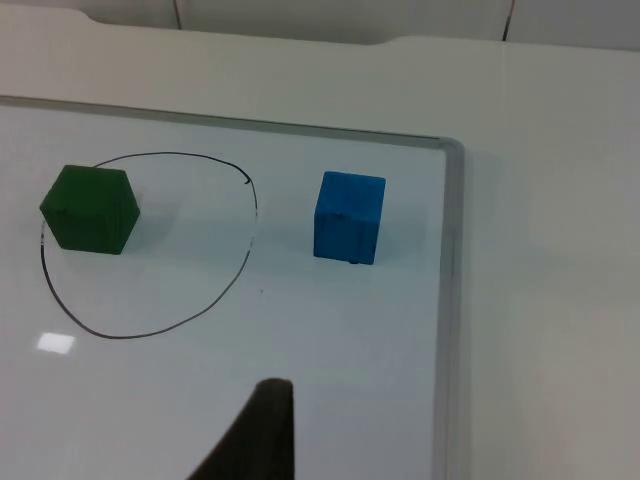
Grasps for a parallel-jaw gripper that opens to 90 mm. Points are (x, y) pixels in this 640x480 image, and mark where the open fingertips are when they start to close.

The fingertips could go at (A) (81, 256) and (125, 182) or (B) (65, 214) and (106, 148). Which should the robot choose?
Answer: A

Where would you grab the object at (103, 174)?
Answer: [[51, 246], [134, 189]]

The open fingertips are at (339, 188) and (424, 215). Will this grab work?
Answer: No

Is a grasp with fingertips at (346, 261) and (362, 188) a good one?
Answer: Yes

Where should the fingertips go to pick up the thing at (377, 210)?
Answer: [[305, 216], [393, 228]]

